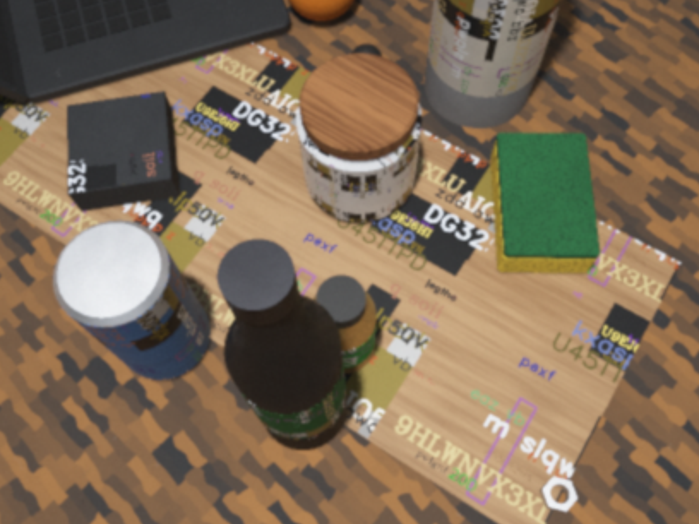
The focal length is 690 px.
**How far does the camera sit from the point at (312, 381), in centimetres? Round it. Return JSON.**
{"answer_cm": 33}

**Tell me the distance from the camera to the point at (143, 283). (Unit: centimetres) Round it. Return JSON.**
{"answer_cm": 38}

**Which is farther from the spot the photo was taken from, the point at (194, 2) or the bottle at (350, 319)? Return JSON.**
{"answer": "point at (194, 2)"}

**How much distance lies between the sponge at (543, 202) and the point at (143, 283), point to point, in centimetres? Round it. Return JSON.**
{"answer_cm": 29}

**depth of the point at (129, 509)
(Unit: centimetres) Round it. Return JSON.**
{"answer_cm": 45}

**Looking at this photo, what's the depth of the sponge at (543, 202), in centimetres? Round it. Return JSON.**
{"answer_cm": 50}

